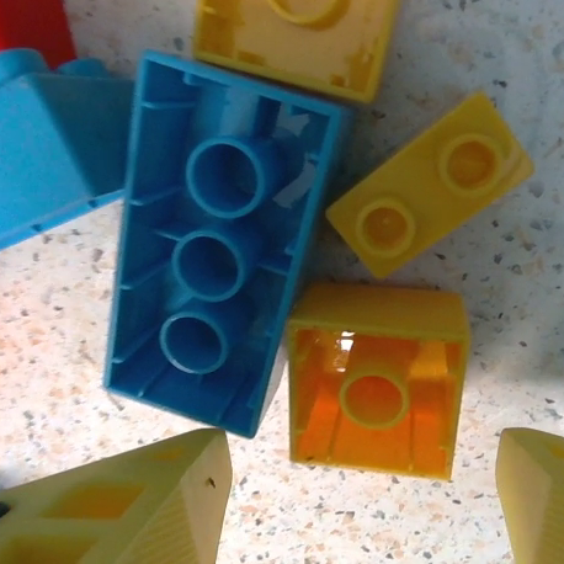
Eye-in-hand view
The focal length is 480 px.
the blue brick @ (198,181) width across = 3 cm
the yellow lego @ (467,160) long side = 3 cm
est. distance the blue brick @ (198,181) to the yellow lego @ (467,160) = 4 cm
